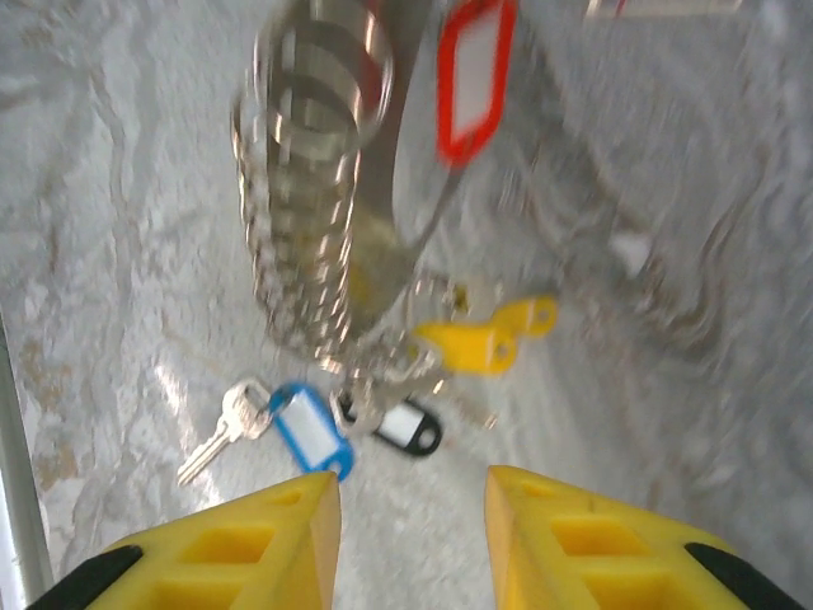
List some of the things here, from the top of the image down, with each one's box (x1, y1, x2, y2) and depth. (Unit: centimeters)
- yellow key tag: [489, 296, 558, 338], 22.7 cm
- yellow key tag: [415, 323, 518, 375], 21.9 cm
- silver key: [178, 379, 272, 485], 21.9 cm
- blue key tag: [269, 383, 354, 482], 21.6 cm
- black key tag: [339, 395, 443, 458], 21.5 cm

